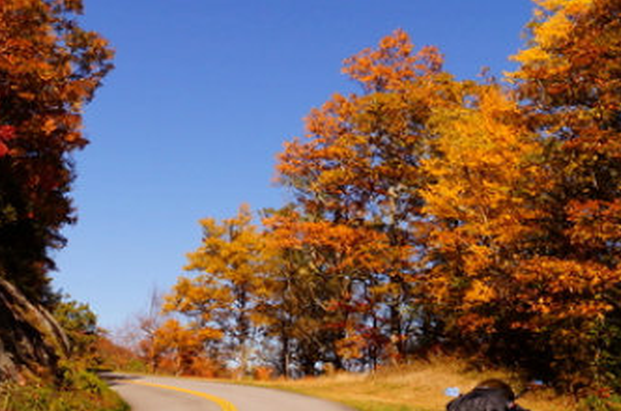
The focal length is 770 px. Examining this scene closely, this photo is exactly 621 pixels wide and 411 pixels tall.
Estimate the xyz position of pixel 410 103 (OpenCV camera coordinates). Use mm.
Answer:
(4210, -4429, 33642)

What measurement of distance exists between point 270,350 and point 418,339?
17.0m

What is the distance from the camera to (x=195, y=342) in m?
53.3

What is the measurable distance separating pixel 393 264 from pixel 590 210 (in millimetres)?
12487

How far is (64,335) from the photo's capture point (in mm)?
26841

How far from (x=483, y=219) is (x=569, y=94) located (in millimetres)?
5971

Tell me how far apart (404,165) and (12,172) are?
16624 millimetres

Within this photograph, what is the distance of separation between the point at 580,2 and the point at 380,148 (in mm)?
11733

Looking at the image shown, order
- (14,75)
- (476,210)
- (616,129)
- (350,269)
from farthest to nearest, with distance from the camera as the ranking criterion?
1. (350,269)
2. (476,210)
3. (616,129)
4. (14,75)

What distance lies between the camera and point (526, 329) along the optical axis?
29456 mm

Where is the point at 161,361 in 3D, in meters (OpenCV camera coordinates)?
(-11.02, 11.37, 56.95)

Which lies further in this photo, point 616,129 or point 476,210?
point 476,210

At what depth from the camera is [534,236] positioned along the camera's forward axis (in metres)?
25.0

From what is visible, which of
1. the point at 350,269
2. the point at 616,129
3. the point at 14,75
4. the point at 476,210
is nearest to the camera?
the point at 14,75

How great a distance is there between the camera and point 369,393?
2729cm

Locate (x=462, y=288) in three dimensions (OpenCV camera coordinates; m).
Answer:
(5.42, 2.95, 29.08)

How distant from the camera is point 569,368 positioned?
996 inches

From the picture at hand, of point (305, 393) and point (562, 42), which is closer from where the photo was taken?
point (562, 42)

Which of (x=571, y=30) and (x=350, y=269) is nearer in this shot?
(x=571, y=30)

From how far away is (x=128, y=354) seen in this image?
64.9 meters

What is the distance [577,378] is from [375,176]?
13.2 metres

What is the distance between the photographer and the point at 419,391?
1037 inches

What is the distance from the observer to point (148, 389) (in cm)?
3040
